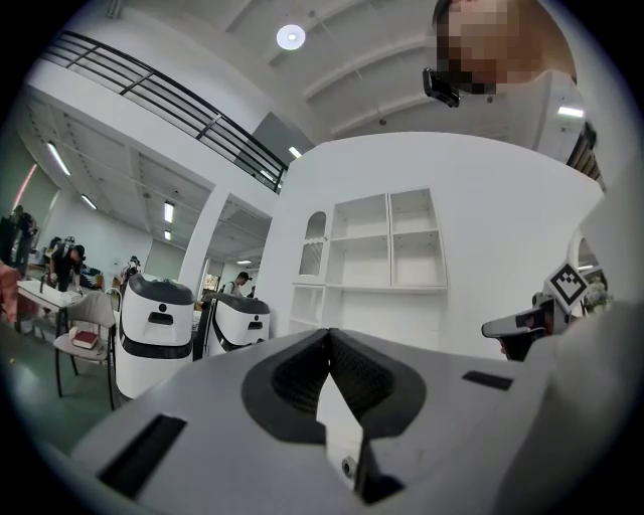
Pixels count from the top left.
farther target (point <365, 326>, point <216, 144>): point <216, 144>
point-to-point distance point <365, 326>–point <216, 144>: 3.0 metres
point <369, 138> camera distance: 1.6 metres
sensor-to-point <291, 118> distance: 2.8 metres
